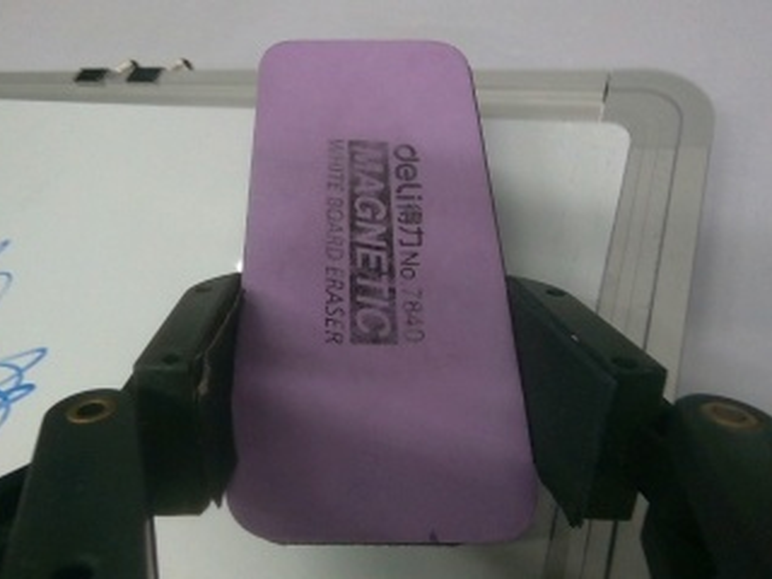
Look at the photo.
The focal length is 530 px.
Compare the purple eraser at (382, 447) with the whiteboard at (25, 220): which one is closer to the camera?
The purple eraser.

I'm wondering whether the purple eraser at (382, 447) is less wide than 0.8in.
No.

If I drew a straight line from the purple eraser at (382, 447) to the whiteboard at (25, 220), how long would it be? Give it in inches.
~8in.

